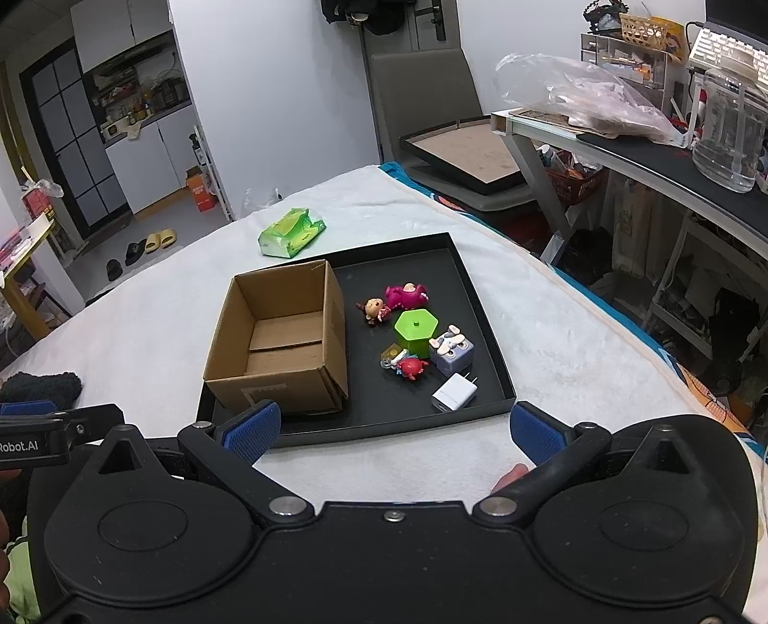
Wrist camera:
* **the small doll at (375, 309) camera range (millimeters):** 501
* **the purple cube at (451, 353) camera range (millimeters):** 420
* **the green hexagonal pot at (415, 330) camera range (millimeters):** 439
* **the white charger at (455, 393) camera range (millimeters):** 399
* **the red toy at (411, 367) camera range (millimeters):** 428
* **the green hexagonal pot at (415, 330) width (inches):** 2.0
